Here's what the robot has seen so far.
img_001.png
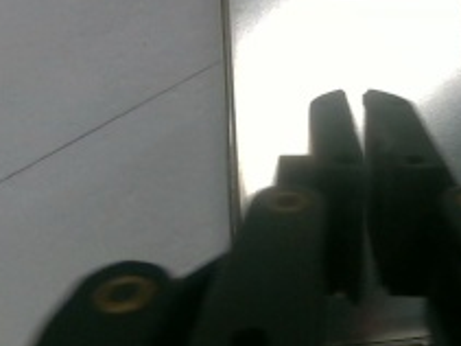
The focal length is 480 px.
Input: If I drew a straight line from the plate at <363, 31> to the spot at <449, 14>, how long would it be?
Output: 1.1 in
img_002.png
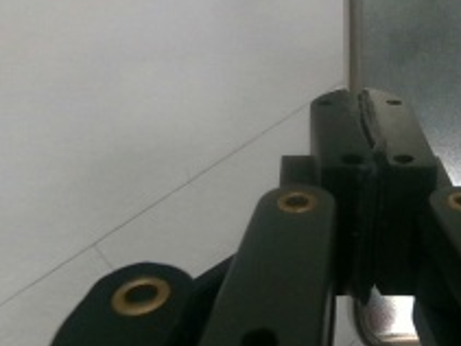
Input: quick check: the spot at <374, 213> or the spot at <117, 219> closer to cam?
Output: The spot at <374, 213>
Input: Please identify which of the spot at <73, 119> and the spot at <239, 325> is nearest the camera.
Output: The spot at <239, 325>
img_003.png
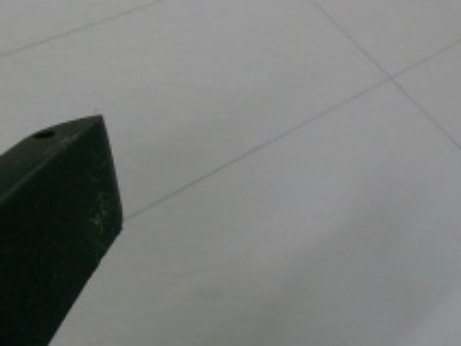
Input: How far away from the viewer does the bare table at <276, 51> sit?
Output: 8.4 in
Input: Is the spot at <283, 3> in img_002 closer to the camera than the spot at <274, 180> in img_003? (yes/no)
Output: No
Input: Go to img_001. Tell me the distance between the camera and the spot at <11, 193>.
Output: 5.5 in
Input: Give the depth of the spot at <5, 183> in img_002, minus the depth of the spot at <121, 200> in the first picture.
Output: 2.8 in
